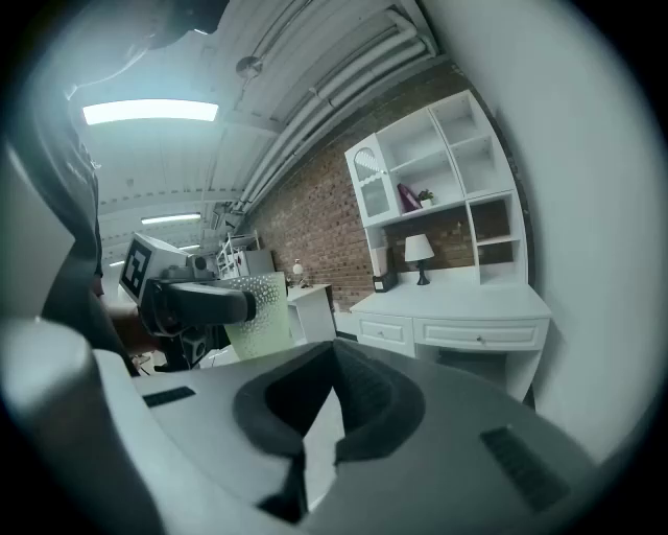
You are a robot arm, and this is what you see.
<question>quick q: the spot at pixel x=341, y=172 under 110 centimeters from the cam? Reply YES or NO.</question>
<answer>NO</answer>
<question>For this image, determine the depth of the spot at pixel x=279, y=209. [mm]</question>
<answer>Its depth is about 2509 millimeters.</answer>
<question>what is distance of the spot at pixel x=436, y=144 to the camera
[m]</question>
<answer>Maybe 0.851 meters.</answer>
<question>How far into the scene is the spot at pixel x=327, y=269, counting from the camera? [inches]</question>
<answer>Roughly 78.5 inches from the viewpoint.</answer>
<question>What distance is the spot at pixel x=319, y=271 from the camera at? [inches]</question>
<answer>About 82.6 inches.</answer>
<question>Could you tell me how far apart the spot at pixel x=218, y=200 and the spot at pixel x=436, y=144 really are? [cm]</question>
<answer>roughly 361.6 centimeters</answer>
